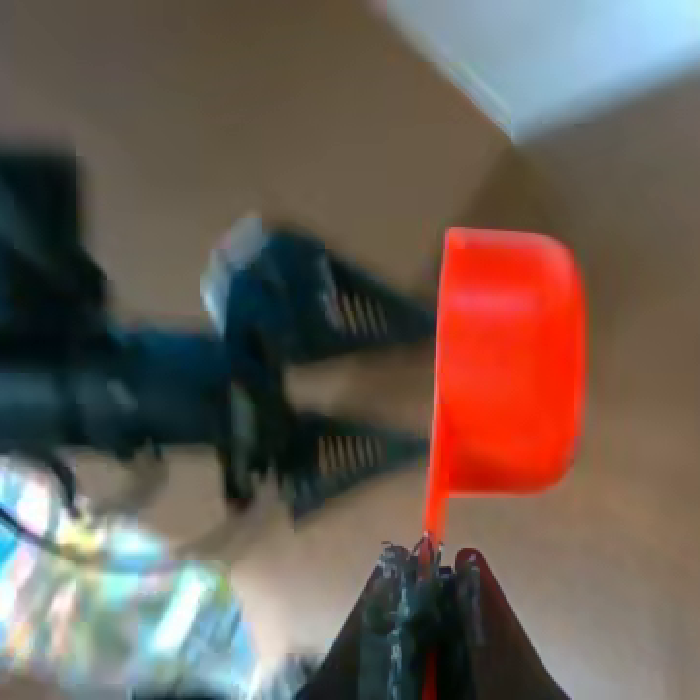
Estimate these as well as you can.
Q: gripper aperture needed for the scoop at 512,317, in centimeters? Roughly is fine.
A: Approximately 3cm.
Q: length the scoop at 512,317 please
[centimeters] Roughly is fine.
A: Approximately 5cm.
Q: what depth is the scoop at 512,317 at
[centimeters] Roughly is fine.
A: Approximately 11cm.
